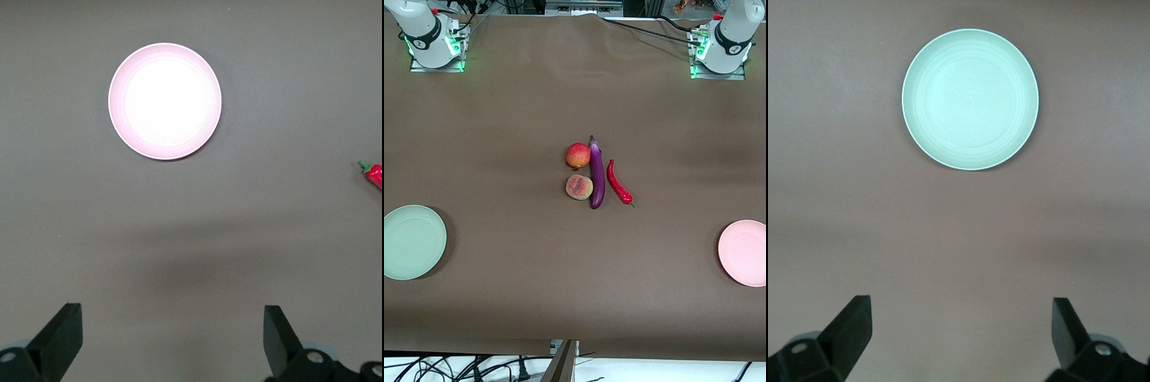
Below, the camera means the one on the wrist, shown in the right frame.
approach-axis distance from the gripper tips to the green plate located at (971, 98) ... 389 mm
